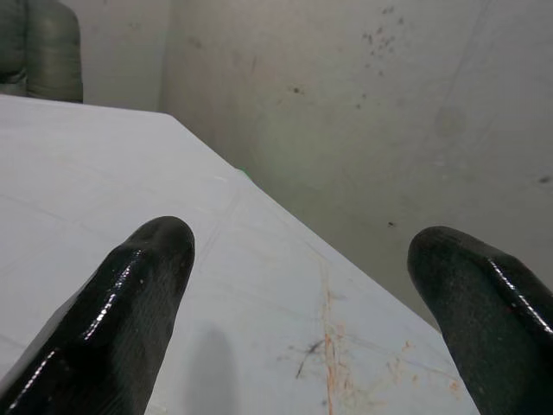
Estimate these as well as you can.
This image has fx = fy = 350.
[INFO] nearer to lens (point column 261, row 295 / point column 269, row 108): Point column 261, row 295
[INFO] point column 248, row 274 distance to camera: 12 inches
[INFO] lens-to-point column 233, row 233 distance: 14 inches
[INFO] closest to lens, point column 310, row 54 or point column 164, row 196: Point column 164, row 196
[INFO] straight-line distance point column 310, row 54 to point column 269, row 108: 7 inches
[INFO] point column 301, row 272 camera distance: 13 inches
